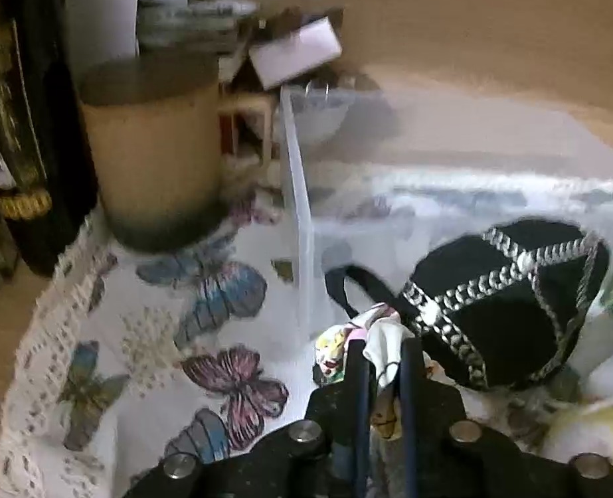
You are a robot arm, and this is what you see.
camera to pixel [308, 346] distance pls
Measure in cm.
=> 21 cm
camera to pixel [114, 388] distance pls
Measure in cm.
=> 18 cm
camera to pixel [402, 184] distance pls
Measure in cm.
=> 32 cm
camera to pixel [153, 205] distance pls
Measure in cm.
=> 23 cm
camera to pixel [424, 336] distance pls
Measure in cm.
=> 15 cm
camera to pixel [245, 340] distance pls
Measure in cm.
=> 21 cm
